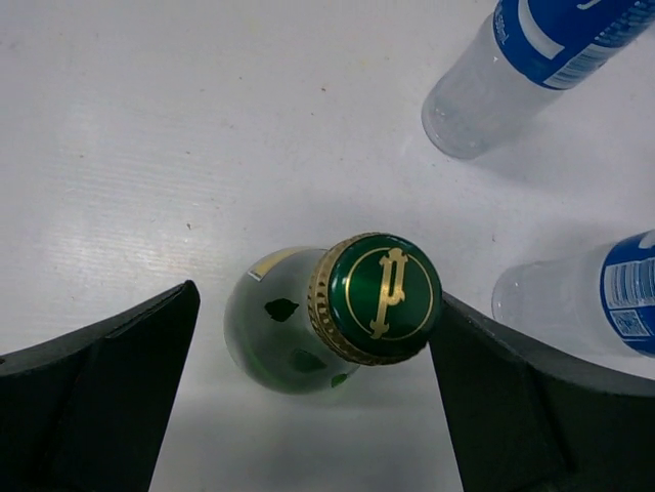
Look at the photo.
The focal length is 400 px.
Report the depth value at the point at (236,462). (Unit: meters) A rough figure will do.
0.23 m
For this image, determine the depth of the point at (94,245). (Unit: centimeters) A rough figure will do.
24 cm
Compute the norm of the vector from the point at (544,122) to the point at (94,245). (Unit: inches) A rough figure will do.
14 in
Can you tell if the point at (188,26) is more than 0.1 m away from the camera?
Yes
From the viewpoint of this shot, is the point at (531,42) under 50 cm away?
Yes
